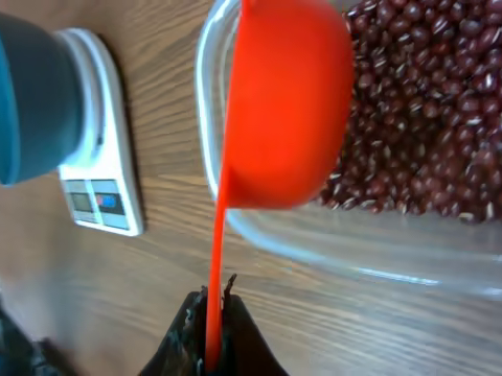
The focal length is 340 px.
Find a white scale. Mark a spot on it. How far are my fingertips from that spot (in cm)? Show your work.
Where the fingertips would meet: at (221, 311), depth ≈ 9.5 cm
White scale: at (97, 178), depth ≈ 36.4 cm
Ahead = object depth - fingertip depth = 36.4 - 9.5 = 26.9 cm
Right of the fingertips ≈ -13.3 cm
Down from the fingertips ≈ -4.4 cm
Straight-line distance = √(ahead² + right² + down²) = √(26.9² + (-13.3)² + (-4.4)²) = 30.3 cm
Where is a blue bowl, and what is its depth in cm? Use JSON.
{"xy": [23, 88], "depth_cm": 26.6}
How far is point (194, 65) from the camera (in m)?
0.26
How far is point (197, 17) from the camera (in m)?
0.25
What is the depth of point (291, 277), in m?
0.23
